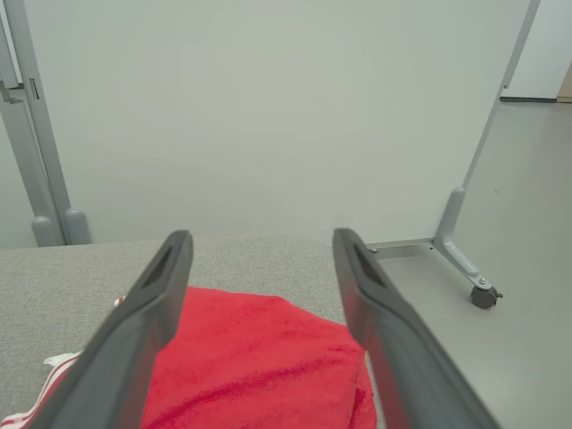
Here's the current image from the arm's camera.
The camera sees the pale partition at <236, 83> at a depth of sixty-four centimetres.
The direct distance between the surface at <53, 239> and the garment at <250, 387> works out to sixty-five centimetres.
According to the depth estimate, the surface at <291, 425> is twenty centimetres from the camera.
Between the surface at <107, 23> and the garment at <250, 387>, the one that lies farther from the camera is the surface at <107, 23>.
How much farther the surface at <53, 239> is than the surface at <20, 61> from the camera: fifteen centimetres.
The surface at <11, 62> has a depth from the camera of fifty-two centimetres.
